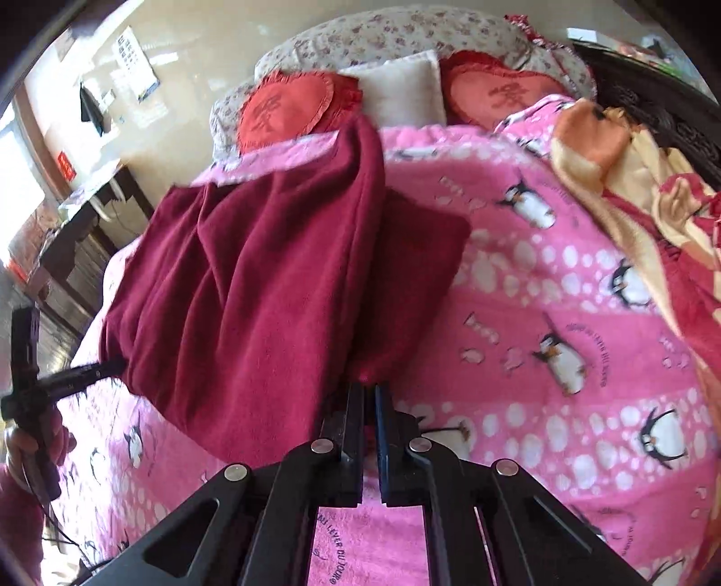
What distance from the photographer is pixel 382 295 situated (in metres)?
0.158

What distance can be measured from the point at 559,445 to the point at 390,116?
27.64 inches

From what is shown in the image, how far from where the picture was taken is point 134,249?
38.5 cm

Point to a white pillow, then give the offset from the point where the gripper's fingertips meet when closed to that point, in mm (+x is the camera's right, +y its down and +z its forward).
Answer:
(400, 90), offset (96, -610, 385)

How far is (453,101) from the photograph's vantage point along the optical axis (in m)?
0.544

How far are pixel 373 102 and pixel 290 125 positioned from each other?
0.690ft

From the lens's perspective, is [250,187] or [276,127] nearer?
[250,187]

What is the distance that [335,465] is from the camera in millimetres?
73

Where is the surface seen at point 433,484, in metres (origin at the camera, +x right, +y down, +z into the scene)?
(0.018, 0.042, 0.061)

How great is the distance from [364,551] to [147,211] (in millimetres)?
2094

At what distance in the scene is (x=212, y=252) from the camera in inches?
8.00

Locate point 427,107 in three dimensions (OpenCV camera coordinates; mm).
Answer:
(165, -537, 538)

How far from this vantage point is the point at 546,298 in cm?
17.5

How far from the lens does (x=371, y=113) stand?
20.99 inches

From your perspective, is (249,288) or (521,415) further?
(249,288)

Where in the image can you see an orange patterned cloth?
[631, 180]

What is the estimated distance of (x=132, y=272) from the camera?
262mm

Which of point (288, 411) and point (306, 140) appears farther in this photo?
point (306, 140)

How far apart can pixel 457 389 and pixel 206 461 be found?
0.633 feet
